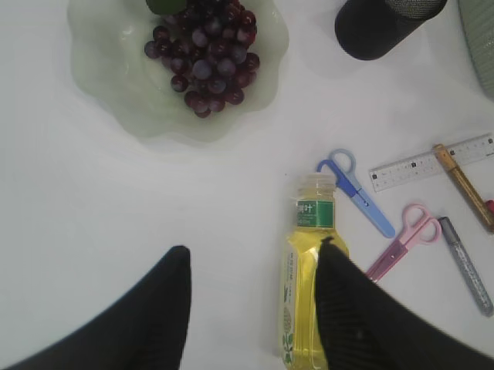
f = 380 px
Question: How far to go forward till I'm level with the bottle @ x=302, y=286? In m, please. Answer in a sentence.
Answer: Along the gripper's pointing direction, the bottle @ x=302, y=286 lies ahead of the fingertips by 0.214 meters.

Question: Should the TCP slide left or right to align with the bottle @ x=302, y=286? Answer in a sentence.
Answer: Aligning the TCP with the bottle @ x=302, y=286 requires a shift to the right.

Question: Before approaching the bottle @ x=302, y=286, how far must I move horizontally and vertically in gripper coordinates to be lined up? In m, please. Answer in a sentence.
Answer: The in-plane displacement from the gripper axis to the bottle @ x=302, y=286 amounts to 0.052 meters right and 0.171 meters down.

